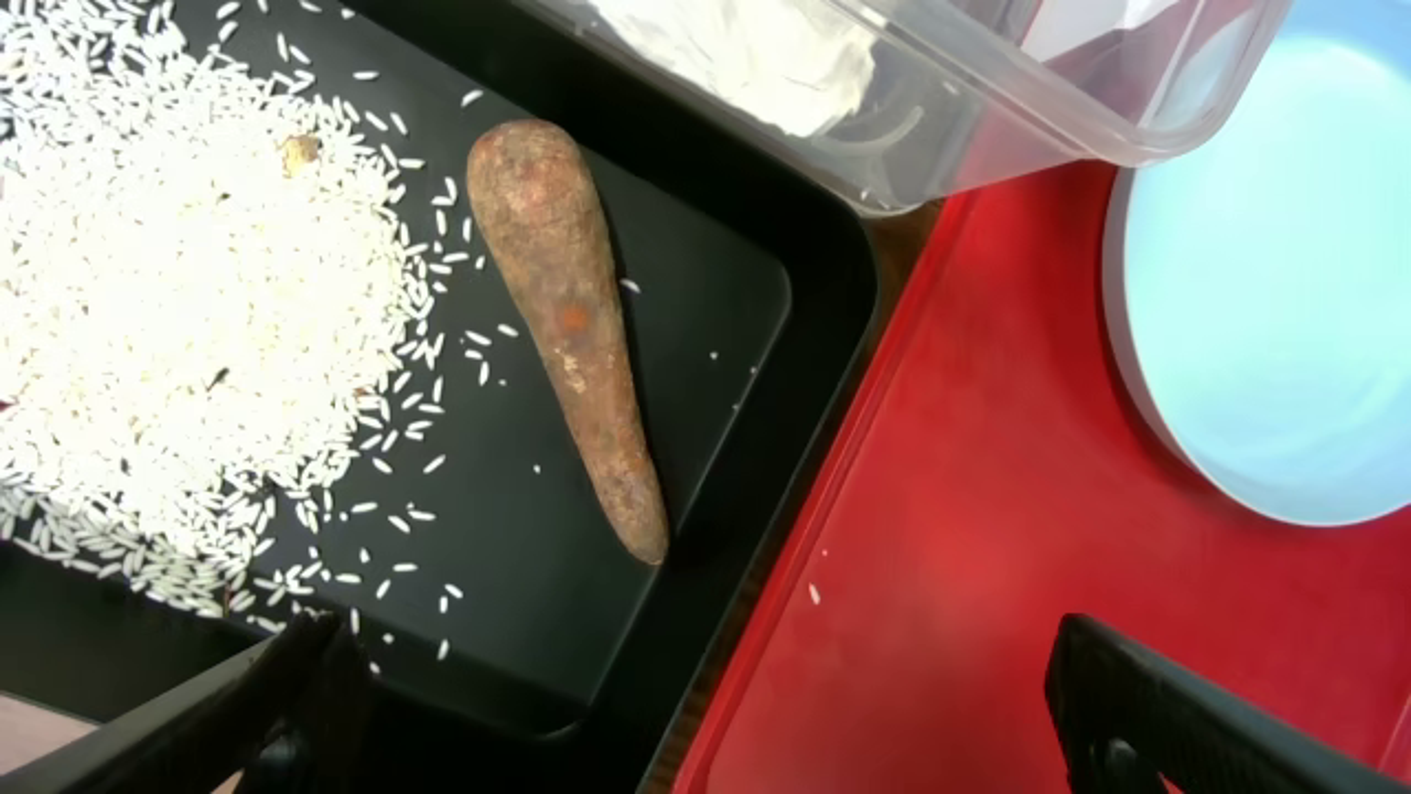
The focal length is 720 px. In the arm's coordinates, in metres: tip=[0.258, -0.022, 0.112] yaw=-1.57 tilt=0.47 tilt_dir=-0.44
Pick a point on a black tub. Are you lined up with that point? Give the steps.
Black tub: pixel (536, 715)
Where the gripper would land: (618, 507)
Error right in the picture ≈ -0.023 m
Error up in the picture ≈ -0.066 m
Picture right, in the arm's axes = (cos(yaw), sin(yaw)) = (cos(-1.57), sin(-1.57)) = (0.001, -1.000)
Picture up, in the arm's axes = (-sin(yaw), cos(yaw)) = (1.000, 0.001)
Move = error right × picture right + error up × picture up = -0.023 × (0.001, -1.000) + (-0.066) × (1.000, 0.001) = (-0.066, 0.023) m
New position = tip + move = (0.258, -0.022) + (-0.066, 0.023) = (0.192, 0.001) m
Distance to move = √((-0.066)² + 0.023²) = 0.070 m
Lined up (within 0.02 m)? 0.070 ≥ 0.02, so no
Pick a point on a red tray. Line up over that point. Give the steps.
Red tray: pixel (1006, 510)
Where the gripper would land: (618, 507)
Error right in the picture ≈ 0.134 m
Error up in the picture ≈ -0.008 m
Picture right, in the arm's axes = (cos(yaw), sin(yaw)) = (cos(-1.57), sin(-1.57)) = (0.001, -1.000)
Picture up, in the arm's axes = (-sin(yaw), cos(yaw)) = (1.000, 0.001)
Move = error right × picture right + error up × picture up = 0.134 × (0.001, -1.000) + (-0.008) × (1.000, 0.001) = (-0.008, -0.134) m
New position = tip + move = (0.258, -0.022) + (-0.008, -0.134) = (0.250, -0.156) m
Distance to move = √((-0.008)² + (-0.134)²) = 0.134 m
Lined up before the move (within 0.02 m)? 0.134 ≥ 0.02, so no
